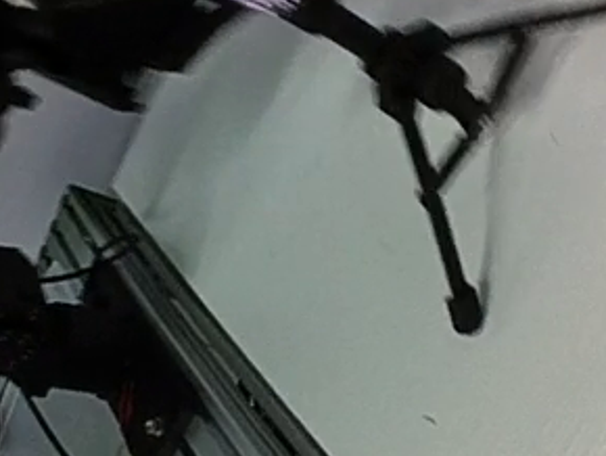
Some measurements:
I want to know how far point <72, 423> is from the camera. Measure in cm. about 58.4 centimetres
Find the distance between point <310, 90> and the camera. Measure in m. about 0.476 metres
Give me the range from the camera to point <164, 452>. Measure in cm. about 46.0 centimetres
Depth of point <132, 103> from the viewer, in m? about 0.315 metres
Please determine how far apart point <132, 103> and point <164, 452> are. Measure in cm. about 25.3 centimetres
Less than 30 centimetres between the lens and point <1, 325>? no
